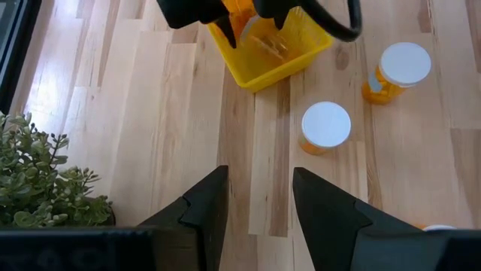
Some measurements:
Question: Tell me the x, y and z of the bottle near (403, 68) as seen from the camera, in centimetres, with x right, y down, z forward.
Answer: (15.7, -6.7, 23.5)

